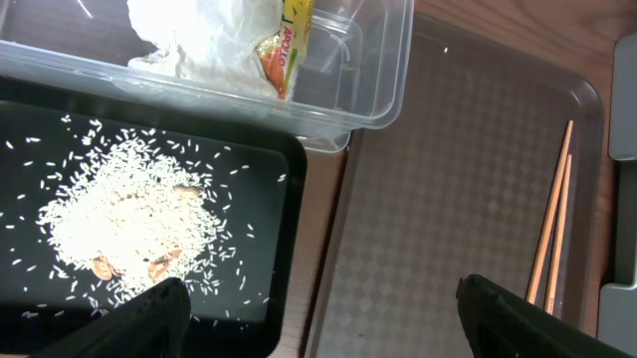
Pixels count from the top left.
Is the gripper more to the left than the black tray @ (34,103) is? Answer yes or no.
no

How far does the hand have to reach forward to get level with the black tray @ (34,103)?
19.3 centimeters

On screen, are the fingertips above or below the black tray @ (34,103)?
below

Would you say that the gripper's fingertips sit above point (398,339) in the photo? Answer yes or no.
yes

